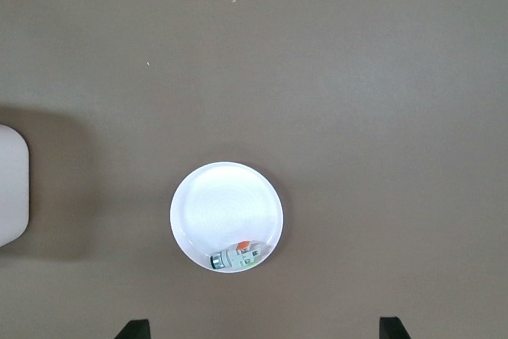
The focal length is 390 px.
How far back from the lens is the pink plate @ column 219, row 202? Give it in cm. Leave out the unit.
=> 63.5
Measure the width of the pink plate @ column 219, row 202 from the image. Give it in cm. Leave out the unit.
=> 18.4
